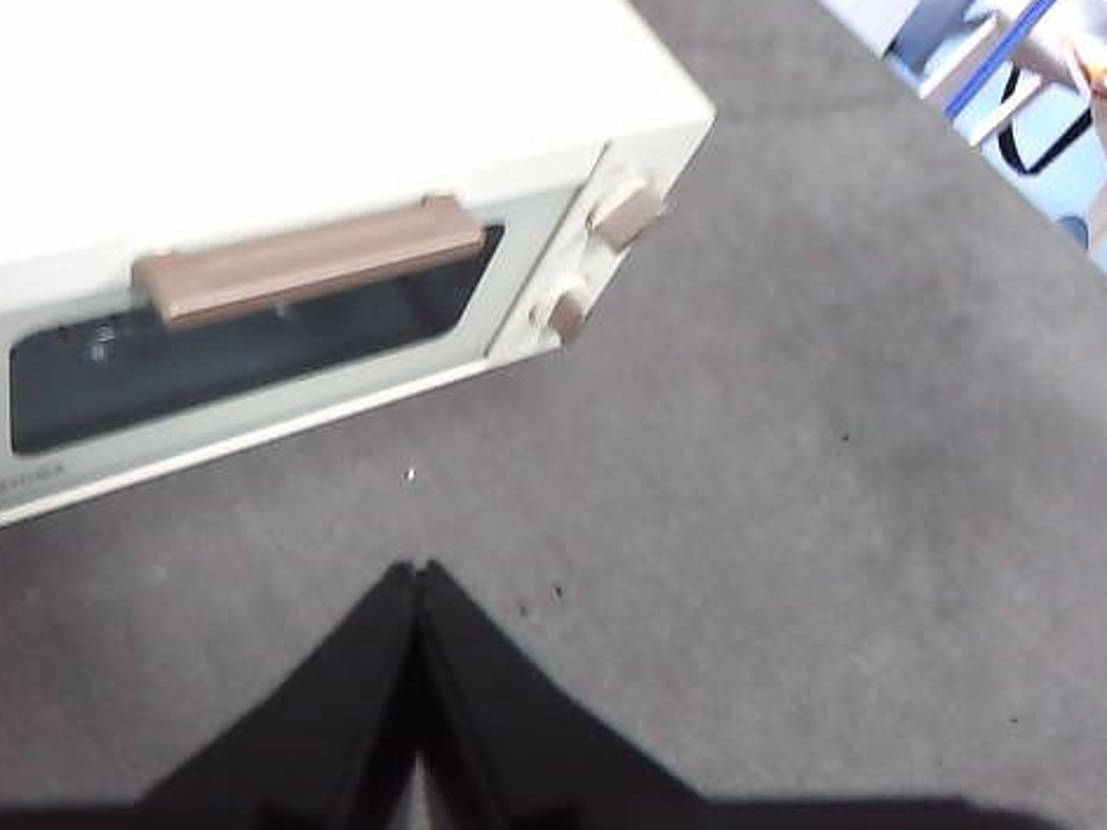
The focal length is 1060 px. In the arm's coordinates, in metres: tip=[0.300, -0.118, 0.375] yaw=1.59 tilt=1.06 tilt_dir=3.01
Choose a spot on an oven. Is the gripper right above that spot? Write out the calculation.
Oven: pixel (233, 170)
Where the gripper would land: below the picture
Gap right in the picture: about -0.029 m
Gap up in the picture: about 0.245 m
Picture right, in the arm's axes = (cos(yaw), sin(yaw)) = (cos(1.59), sin(1.59)) = (-0.019, 1.000)
Picture up, in the arm's axes = (-sin(yaw), cos(yaw)) = (-1.000, -0.019)
Move = gap right * picture right + gap up * picture up = -0.029 * (-0.019, 1.000) + 0.245 * (-1.000, -0.019) = (-0.244, -0.034) m
Target = tip + move = (0.300, -0.118) + (-0.244, -0.034) = (0.056, -0.152) m
Distance to move = sqrt((-0.244)^2 + (-0.034)^2) = 0.246 m
Lined up (within 0.02 m)? 0.246 >= 0.02, so no
